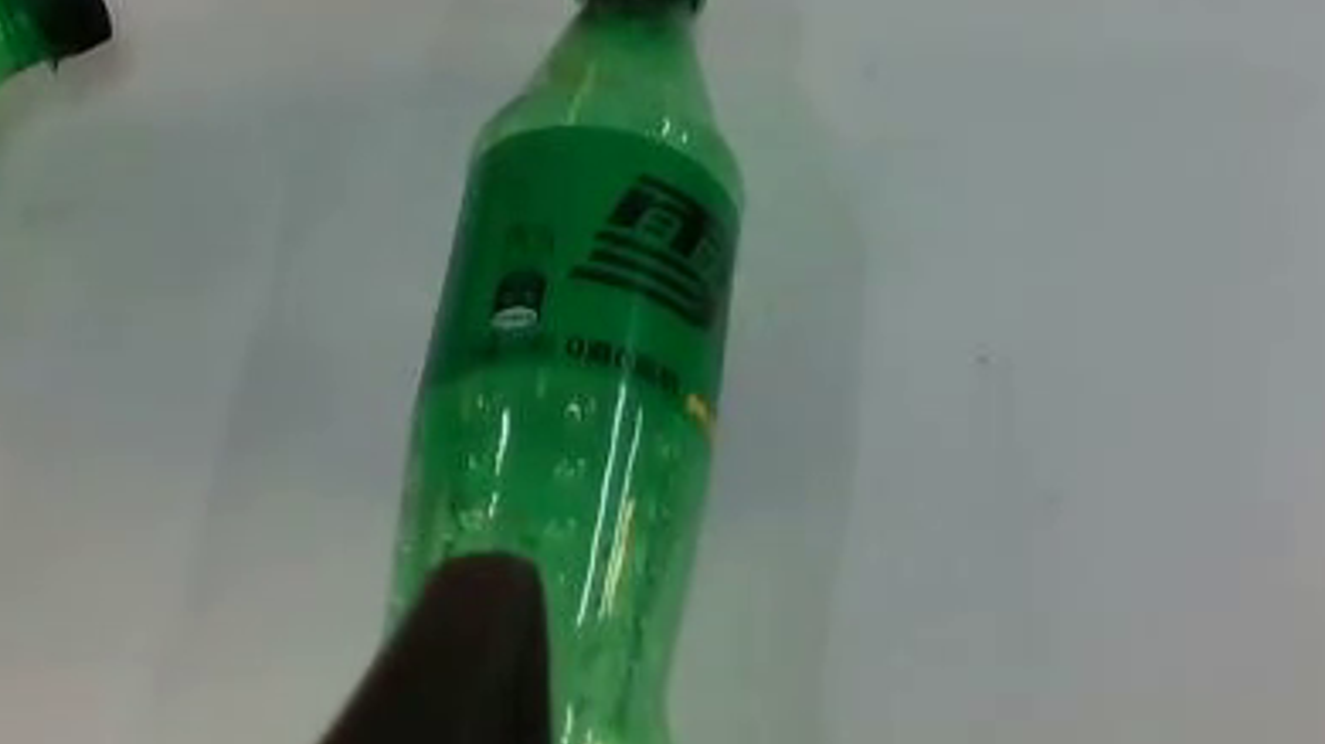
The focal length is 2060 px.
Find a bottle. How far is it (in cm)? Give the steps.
Pixel: (579, 348)
Edges: (422, 376), (716, 407)
Apparent size = sqrt((716 - 422)^2 + (407 - 376)^2) = 296 px
Real size ≈ 5.8 cm
Distance from the camera = focal length * real size / apparent size = 2060 * 5.8 / 296 = 40.4 cm
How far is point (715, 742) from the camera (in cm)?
40.5
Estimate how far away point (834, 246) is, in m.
0.481
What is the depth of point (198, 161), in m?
0.500
